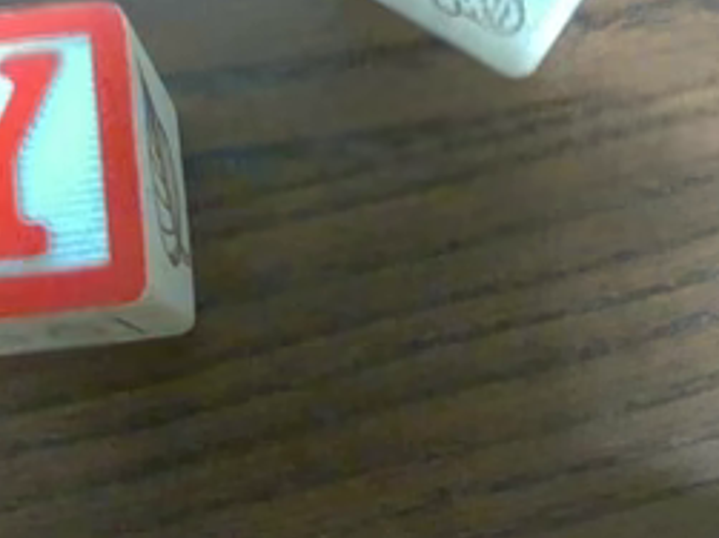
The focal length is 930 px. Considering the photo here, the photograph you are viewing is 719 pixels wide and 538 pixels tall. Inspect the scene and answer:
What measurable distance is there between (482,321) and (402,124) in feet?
0.088

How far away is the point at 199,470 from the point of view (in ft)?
0.366

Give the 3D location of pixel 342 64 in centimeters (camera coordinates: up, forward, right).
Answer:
(2.6, 12.0, -0.2)

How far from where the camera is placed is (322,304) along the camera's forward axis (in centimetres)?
11.5

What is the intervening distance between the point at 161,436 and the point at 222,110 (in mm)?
42

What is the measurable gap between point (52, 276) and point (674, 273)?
74 mm

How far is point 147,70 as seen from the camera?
98 mm

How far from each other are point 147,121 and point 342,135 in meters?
0.032

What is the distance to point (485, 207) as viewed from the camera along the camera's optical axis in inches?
4.64

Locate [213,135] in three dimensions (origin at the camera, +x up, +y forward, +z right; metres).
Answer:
(0.017, 0.119, -0.019)

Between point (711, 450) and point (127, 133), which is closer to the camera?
point (127, 133)

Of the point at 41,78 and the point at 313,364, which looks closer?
the point at 41,78

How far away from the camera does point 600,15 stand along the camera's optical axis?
122mm

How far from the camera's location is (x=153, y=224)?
0.089 metres

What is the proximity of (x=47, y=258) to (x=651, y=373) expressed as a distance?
72 millimetres

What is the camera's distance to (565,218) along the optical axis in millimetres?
118

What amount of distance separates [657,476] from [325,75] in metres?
0.064

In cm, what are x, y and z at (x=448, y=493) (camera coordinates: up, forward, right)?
(-2.7, 11.2, 1.1)

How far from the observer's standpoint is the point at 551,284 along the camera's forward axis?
116mm

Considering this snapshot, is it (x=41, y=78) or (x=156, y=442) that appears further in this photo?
(x=156, y=442)

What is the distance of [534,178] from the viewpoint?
0.119 m
